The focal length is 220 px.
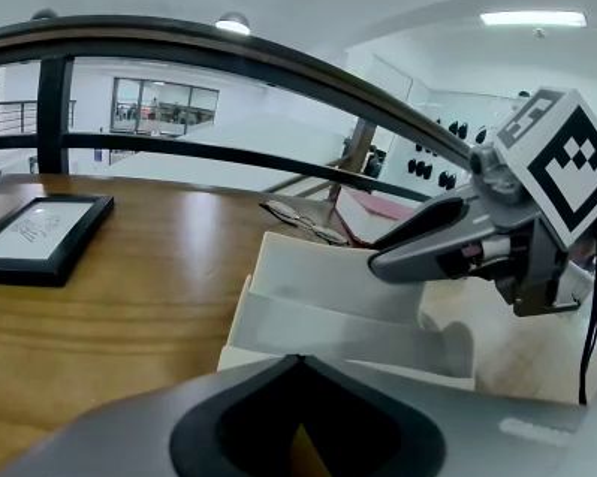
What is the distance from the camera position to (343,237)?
30.9 centimetres

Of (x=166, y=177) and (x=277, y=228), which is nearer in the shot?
(x=277, y=228)

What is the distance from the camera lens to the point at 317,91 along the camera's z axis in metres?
0.434

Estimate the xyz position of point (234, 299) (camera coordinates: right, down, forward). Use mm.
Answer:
(-47, 45, 158)

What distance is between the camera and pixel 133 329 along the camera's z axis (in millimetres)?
109

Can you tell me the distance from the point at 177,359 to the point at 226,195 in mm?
290

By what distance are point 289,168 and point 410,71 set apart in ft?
12.398

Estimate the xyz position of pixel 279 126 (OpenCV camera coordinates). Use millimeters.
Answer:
(-173, -1020, 1933)

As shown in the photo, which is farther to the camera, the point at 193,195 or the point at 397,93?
the point at 397,93

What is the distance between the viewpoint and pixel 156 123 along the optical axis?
3872mm

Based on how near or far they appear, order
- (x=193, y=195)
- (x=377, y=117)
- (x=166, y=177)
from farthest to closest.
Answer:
(x=166, y=177) → (x=377, y=117) → (x=193, y=195)

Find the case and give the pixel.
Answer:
(352, 308)

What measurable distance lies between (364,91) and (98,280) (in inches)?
22.38

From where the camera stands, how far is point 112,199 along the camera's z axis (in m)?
0.220

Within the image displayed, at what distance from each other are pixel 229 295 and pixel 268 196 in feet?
0.901

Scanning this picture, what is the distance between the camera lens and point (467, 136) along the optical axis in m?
2.695

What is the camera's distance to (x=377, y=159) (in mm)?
3855

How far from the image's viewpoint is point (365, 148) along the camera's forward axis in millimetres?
2079
